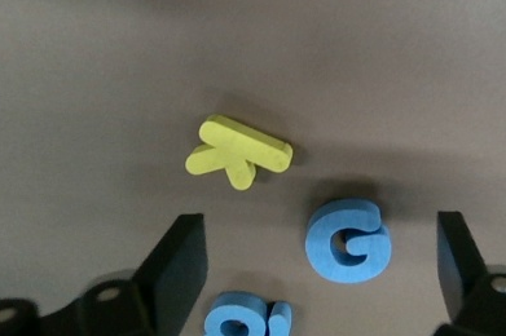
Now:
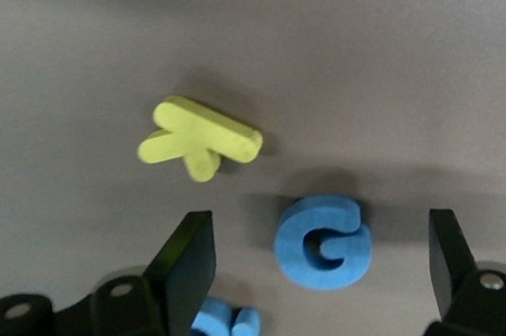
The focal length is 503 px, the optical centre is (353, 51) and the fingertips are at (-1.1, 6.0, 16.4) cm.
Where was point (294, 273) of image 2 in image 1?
[323, 268]
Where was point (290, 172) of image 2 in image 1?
[318, 178]
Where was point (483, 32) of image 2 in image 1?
[485, 32]
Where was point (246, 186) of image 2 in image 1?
[279, 192]
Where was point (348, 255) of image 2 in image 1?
[371, 251]
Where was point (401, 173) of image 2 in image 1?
[416, 176]
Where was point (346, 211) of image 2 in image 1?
[368, 213]
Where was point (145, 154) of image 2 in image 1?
[191, 167]
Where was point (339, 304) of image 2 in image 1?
[363, 296]
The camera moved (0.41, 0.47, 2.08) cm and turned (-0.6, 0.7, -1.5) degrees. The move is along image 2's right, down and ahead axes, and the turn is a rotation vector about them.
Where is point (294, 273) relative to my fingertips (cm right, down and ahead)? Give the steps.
In image 1: (323, 268)
Lens distortion: small
With the camera's turn undone = (323, 268) rotated by (0.6, -0.7, 1.5) degrees = (311, 261)
Shift in x = 311 − 294 = 17 px
Pixels from centre = 311 − 353 = -42 px
Depth = (focal length × move right − pixels from centre × move ahead) ÷ shift = (503 × 0.41 − (-42) × 2.08) ÷ 17 = (206.23 − (-87.36)) ÷ 17 = 293.59 ÷ 17 = 17.3 cm
Right of the camera = (x − centre x) × depth ÷ focal length = (294 − 353) × 17.3 ÷ 503 = -2.0 cm
Down from the camera = (y − centre y) × depth ÷ focal length = (273 − 51) × 17.3 ÷ 503 = 7.6 cm
From the fingertips = (right, down, depth) − fingertips = (-2.0, 7.6, 17.3) − (-1.1, 6.0, 16.4) = (-0.9, 1.6, 0.9) cm
If I closed now, would that point be between the fingertips? maybe
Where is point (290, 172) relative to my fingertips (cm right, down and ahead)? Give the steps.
In image 1: (318, 178)
Lens distortion: small
With the camera's turn undone = (318, 178) rotated by (0.6, -0.7, 1.5) degrees = (309, 171)
Shift in x = 309 − 290 = 19 px
Pixels from centre = 309 − 353 = -44 px
Depth = (focal length × move right − pixels from centre × move ahead) ÷ shift = (503 × 0.41 − (-44) × 2.08) ÷ 19 = (206.23 − (-91.52)) ÷ 19 = 297.75 ÷ 19 = 15.7 cm
Right of the camera = (x − centre x) × depth ÷ focal length = (290 − 353) × 15.7 ÷ 503 = -2.0 cm
Down from the camera = (y − centre y) × depth ÷ focal length = (172 − 51) × 15.7 ÷ 503 = 3.8 cm
From the fingertips = (right, down, depth) − fingertips = (-2.0, 3.8, 15.7) − (-1.1, 6.0, 16.4) = (-0.9, -2.2, -0.7) cm
If I closed now, would that point be between the fingertips? no
